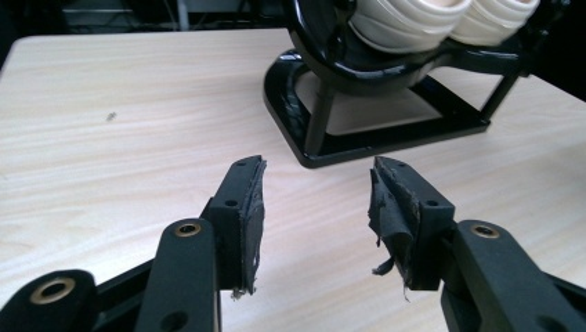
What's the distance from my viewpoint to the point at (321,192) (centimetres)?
27.6 centimetres
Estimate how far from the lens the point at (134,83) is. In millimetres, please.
363 millimetres
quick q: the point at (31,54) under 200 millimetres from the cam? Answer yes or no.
no
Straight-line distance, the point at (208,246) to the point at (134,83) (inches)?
14.4 inches
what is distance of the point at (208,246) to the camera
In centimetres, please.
6.4 centimetres
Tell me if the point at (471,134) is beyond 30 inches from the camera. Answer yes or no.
no
